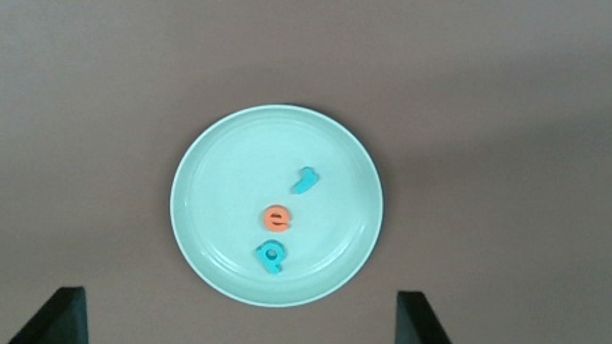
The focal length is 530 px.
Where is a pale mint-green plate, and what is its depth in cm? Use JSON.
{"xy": [242, 169], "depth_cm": 50.4}
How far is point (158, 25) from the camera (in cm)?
48.7
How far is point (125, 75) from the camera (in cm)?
49.4
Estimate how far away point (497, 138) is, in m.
0.50
